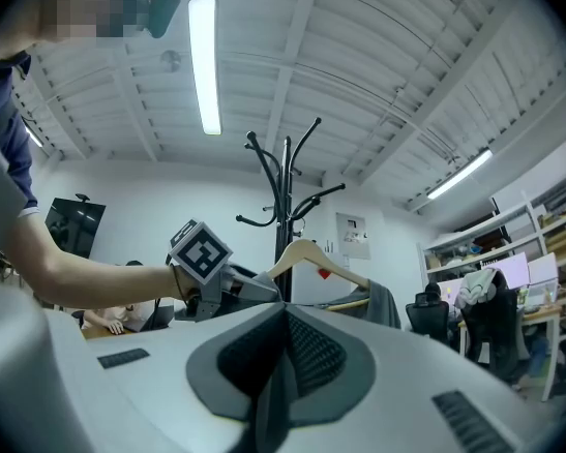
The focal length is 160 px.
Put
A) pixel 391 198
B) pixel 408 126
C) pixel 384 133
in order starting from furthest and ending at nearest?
pixel 391 198 → pixel 384 133 → pixel 408 126

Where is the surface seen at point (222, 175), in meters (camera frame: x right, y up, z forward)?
(-0.843, 0.722, 2.063)

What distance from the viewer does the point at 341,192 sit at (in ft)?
6.952

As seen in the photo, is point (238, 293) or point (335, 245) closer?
point (238, 293)

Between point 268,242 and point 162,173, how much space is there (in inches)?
72.95

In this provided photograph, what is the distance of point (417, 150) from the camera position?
1.618 m

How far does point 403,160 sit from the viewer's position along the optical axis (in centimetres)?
184.0

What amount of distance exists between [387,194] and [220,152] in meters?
2.953

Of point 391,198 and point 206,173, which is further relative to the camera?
point 391,198

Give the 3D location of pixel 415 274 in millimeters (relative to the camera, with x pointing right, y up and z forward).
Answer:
(2195, -792, 2068)

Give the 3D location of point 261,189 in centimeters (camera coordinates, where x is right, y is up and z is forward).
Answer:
(-29.5, 50.1, 208.2)

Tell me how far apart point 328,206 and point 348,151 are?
79.7cm

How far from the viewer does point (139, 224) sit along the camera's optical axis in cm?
155.6

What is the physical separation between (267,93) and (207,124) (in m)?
0.672

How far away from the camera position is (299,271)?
3.873ft

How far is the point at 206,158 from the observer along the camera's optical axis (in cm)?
213.0

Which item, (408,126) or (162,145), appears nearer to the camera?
(408,126)

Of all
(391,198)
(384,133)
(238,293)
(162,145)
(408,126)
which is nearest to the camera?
(238,293)

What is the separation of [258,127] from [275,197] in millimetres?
1677

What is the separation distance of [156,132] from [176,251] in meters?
2.575

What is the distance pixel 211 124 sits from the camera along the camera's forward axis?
122.8 centimetres

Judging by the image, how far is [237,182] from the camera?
2.060 meters

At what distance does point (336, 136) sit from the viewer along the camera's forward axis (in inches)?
66.77
